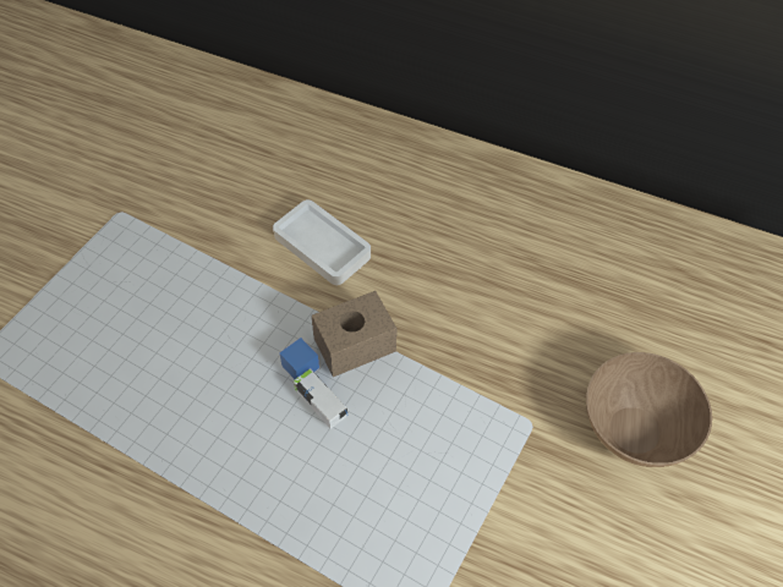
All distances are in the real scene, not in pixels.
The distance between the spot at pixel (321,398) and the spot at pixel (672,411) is 34.8cm.
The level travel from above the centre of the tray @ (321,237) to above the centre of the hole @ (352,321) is 13.7cm.
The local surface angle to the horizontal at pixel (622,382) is 55°.
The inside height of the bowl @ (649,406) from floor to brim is 5.3cm.
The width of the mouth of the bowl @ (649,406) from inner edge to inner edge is 11.4cm.
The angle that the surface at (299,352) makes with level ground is 0°.
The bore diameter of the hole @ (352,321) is 2.5cm.
